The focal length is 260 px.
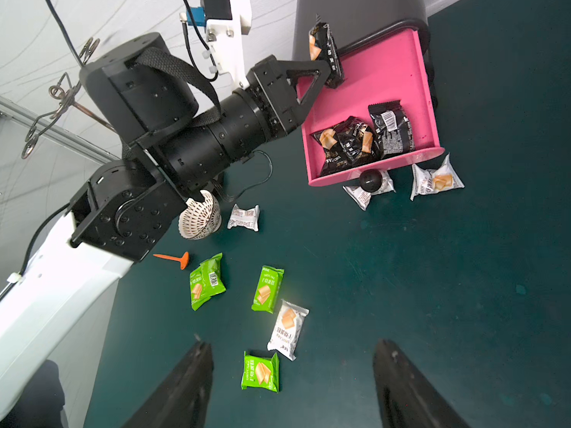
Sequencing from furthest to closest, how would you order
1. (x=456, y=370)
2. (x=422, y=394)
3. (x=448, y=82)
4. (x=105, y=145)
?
1. (x=105, y=145)
2. (x=448, y=82)
3. (x=456, y=370)
4. (x=422, y=394)

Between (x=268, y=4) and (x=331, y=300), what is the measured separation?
0.551 metres

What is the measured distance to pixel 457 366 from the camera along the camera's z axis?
31.4 centimetres

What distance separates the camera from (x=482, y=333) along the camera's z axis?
0.313m

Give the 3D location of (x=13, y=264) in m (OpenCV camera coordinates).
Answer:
(-0.680, 0.117, 0.636)

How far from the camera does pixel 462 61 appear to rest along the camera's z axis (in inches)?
17.99

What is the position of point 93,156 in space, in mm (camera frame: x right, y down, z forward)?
(-607, -170, 808)

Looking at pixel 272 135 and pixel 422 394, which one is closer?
pixel 422 394

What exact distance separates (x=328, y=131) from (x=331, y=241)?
0.176 meters

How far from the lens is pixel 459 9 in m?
0.499

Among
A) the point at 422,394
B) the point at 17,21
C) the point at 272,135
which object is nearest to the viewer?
the point at 422,394

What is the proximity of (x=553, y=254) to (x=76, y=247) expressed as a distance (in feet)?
1.642

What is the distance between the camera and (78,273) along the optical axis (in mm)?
217

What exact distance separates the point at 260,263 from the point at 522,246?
0.398 metres

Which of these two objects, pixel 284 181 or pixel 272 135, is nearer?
pixel 272 135

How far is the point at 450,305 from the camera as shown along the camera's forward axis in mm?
339

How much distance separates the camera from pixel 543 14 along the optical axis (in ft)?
1.368

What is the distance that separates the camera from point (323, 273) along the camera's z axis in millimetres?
441

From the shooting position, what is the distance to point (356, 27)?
0.359m

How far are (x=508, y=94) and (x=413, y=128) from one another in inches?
7.85

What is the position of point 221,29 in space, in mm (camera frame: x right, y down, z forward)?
(-62, -168, 251)

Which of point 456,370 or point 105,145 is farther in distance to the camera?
point 105,145

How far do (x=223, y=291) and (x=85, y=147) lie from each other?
2.137 ft
